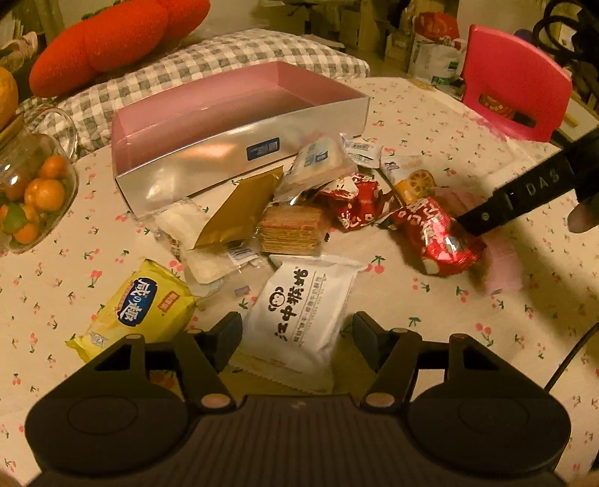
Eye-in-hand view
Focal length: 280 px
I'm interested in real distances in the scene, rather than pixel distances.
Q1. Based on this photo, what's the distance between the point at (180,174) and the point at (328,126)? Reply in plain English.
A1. Somewhere around 145 mm.

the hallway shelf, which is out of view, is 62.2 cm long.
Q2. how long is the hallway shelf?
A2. 62.2 cm

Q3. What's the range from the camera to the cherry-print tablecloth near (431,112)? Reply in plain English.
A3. The camera is 349 mm from the cherry-print tablecloth near (431,112).

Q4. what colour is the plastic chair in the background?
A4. pinkish red

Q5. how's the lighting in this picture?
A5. it's fairly dim with a warm, yellowish tint.

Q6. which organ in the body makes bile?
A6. the liver

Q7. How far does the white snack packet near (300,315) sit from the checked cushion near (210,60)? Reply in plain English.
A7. It comes to 392 mm.

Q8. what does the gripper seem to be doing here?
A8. it seems to be picking up or sorting wrapped snacks on a table, maybe to put them in the open box.

